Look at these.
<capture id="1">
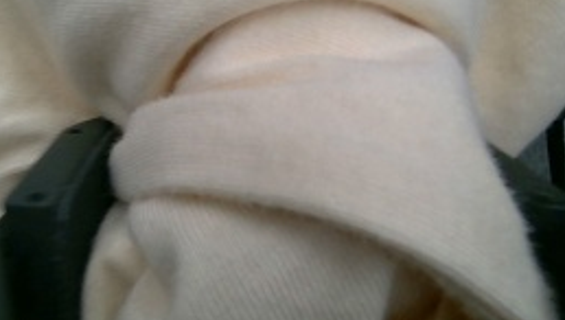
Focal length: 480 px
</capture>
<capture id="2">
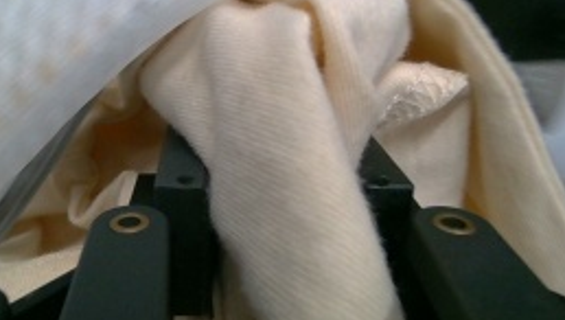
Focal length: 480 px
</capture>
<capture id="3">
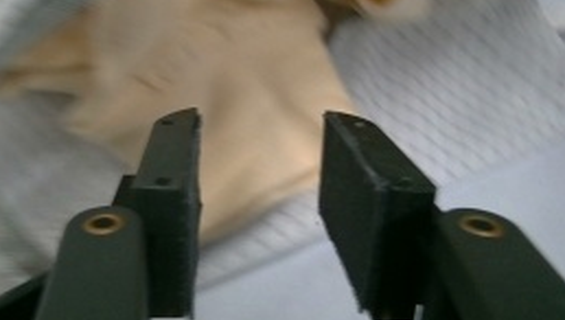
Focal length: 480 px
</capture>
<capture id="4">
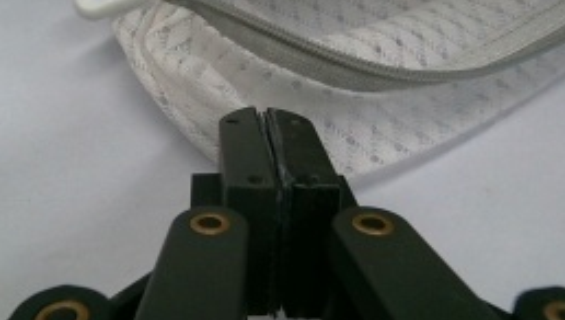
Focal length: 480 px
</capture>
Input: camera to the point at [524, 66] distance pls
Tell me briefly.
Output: Estimated at 12.4 cm.
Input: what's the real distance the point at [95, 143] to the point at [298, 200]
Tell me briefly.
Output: About 6.3 cm, straight-line.
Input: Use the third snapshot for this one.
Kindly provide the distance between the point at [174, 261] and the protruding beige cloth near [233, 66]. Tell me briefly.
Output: 10.2 cm or so.
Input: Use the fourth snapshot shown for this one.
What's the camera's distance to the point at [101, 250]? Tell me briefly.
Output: Looks like 10.3 cm.
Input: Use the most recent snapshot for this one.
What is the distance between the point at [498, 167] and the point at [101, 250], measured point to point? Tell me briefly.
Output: That's roughly 9.6 cm.
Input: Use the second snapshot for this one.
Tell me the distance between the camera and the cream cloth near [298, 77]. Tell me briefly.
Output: 8.3 cm or so.
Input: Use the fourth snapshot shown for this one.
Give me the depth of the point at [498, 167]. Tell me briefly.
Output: Somewhere near 12.3 cm.
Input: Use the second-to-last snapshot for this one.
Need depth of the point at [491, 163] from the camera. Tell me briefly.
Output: Its depth is about 17.2 cm.
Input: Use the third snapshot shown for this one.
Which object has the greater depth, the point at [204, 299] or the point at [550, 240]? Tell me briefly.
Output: That's the point at [550, 240].
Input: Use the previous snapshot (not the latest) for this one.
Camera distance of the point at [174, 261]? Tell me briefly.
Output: 7.4 cm.
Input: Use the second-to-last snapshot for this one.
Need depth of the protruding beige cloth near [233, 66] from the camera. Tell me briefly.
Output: Its depth is about 16.3 cm.
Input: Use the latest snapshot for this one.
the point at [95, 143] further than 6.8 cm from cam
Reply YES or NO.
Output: YES
